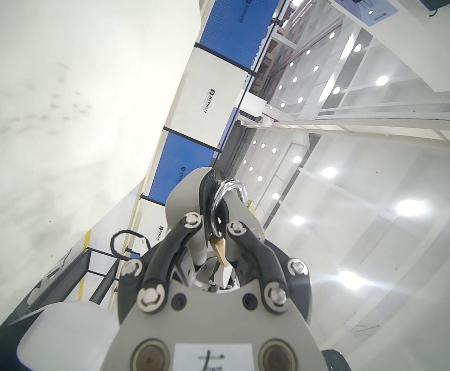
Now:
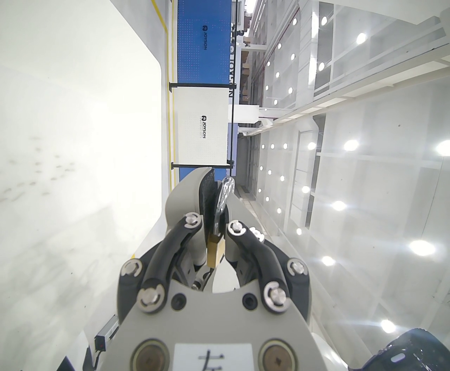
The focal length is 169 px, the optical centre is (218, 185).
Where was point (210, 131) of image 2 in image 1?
[212, 107]
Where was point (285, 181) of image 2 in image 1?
[261, 182]
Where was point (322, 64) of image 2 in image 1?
[338, 88]
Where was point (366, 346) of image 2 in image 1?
hidden
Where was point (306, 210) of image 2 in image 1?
[269, 214]
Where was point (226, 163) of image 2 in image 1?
[217, 146]
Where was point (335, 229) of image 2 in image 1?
[287, 238]
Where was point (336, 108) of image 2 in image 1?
[331, 134]
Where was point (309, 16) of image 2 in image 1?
[346, 37]
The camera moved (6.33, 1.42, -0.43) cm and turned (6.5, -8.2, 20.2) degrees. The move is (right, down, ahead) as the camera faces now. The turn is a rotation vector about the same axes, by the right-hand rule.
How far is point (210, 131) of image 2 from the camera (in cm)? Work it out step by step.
In image 1: (212, 107)
Lens distortion: small
Corrected for the turn = (212, 107) rotated by (-6.5, 8.2, -20.2) degrees = (213, 132)
Shift in x = 213 - 210 = 3 px, too small to triangulate
Estimated depth ≈ 305.4 cm
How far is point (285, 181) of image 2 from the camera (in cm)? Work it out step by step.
In image 1: (261, 182)
Lens distortion: small
Corrected for the turn = (261, 182) rotated by (-6.5, 8.2, -20.2) degrees = (287, 181)
Shift in x = 287 - 285 = 2 px, too small to triangulate
Estimated depth ≈ 663.6 cm
